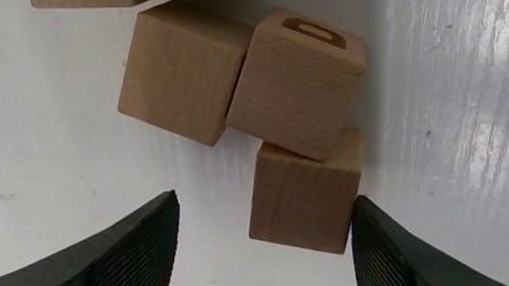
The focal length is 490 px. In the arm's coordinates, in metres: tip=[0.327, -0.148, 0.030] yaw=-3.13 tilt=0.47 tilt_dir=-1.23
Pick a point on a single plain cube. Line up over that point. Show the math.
Single plain cube: at (308, 198)
Spot straight below the gripper: (262, 205)
Offset right in the picture: about 0.014 m
Offset up in the picture: about 0.008 m
Picture right, in the arm's axes = (cos(yaw), sin(yaw)) = (cos(-3.13), sin(-3.13)) = (-1.000, -0.012)
Picture up, in the arm's axes = (-sin(yaw), cos(yaw)) = (0.012, -1.000)
Move = offset right * picture right + offset up * picture up = 0.014 * (-1.000, -0.012) + 0.008 * (0.012, -1.000) = (-0.014, -0.008) m
Target = tip + move = (0.327, -0.148) + (-0.014, -0.008) = (0.313, -0.156) m
Length of the move = sqrt((-0.014)^2 + (-0.008)^2) = 0.016 m
Already lined up (within 0.02 m)? 0.016 < 0.02, so yes
